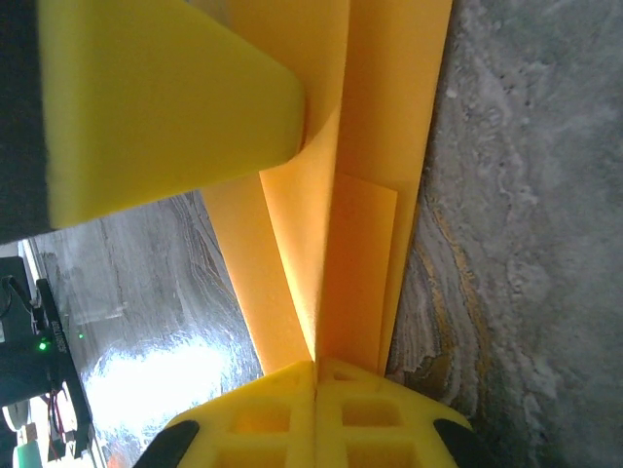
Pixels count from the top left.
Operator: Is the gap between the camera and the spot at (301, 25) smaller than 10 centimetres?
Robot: yes
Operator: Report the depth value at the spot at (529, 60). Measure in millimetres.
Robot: about 57 millimetres
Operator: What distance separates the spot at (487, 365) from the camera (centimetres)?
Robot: about 6.7 centimetres
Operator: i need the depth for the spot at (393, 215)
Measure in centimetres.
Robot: about 7.6 centimetres
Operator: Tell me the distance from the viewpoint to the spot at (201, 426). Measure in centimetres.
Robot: about 6.2 centimetres
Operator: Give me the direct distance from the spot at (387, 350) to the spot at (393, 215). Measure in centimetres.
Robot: about 2.9 centimetres
